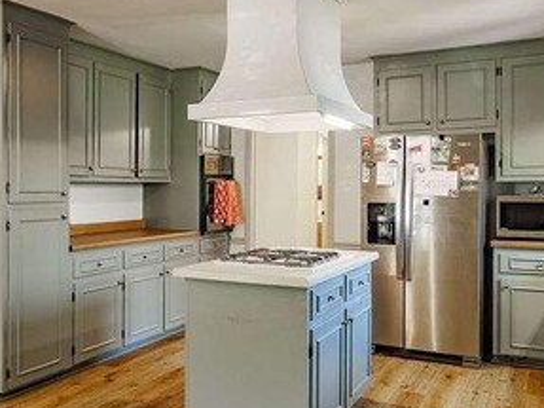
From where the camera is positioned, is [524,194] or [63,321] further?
[524,194]

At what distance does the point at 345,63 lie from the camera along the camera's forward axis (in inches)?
228

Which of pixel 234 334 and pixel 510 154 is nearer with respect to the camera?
pixel 234 334

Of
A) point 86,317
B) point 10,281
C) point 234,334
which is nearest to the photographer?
point 234,334

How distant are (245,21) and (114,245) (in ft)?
7.05

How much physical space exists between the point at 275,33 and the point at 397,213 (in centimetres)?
224

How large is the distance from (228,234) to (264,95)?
11.1 feet

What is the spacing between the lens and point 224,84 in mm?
3247

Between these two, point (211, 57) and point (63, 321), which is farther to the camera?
point (211, 57)

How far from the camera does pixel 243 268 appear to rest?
124 inches

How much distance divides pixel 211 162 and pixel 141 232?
94 cm

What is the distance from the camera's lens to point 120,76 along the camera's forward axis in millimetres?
5159

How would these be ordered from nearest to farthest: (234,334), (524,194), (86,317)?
(234,334) → (86,317) → (524,194)

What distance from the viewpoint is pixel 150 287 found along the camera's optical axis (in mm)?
5249

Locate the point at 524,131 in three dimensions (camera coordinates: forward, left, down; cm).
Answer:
(511, -180, -53)

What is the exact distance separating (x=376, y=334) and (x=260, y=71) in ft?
8.88

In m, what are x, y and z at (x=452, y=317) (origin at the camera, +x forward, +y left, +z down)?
(4.98, -1.27, 0.82)

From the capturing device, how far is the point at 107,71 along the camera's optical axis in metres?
4.99

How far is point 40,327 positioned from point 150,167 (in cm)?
199

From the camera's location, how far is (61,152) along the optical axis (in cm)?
416

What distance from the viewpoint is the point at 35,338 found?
394cm

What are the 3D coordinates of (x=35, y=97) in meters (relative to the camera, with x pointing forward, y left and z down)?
(3.89, 1.48, -0.67)

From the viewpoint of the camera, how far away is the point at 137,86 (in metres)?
5.39
